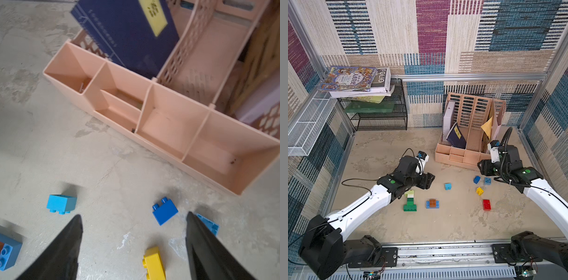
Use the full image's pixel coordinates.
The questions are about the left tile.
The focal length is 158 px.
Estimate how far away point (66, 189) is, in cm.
28.0
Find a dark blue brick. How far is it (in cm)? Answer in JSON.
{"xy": [164, 211], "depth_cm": 22.0}
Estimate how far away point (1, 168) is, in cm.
30.9
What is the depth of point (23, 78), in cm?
37.4
